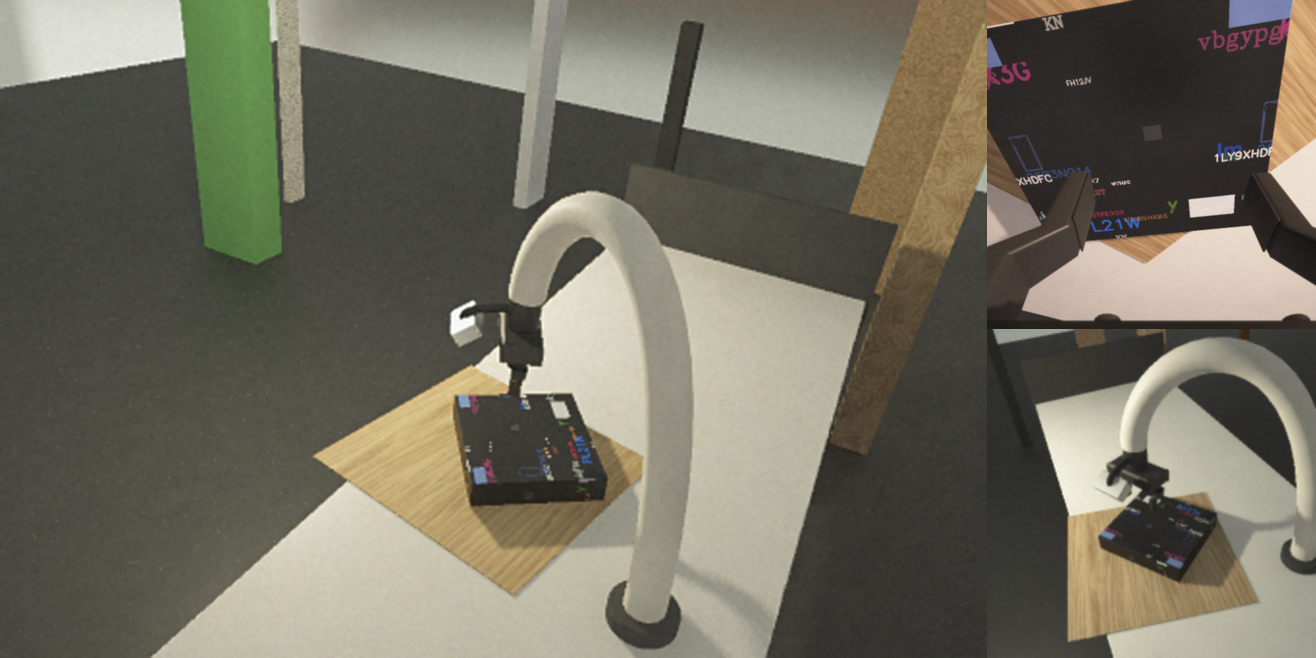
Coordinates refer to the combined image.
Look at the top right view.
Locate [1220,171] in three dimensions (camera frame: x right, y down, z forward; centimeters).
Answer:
(5.8, 0.5, 19.9)

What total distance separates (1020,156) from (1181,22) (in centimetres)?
15.4

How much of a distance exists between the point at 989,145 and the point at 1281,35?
262 mm

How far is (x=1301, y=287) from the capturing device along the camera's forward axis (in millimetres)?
373

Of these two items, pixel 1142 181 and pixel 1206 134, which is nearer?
pixel 1206 134

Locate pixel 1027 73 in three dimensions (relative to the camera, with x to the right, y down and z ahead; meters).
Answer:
(-0.082, -0.060, 0.157)

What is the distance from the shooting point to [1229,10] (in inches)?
5.42

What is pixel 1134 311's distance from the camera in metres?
0.416

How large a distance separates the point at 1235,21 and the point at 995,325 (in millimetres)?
168

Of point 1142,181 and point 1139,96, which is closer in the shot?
point 1139,96

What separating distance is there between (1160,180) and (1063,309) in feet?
1.164

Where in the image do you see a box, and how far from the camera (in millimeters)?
(1134,106), 169 millimeters

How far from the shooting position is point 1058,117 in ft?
0.570

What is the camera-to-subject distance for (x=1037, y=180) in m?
0.205

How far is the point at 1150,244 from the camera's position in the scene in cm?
31.5

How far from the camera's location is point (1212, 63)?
0.153 meters

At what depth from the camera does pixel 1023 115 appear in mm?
173
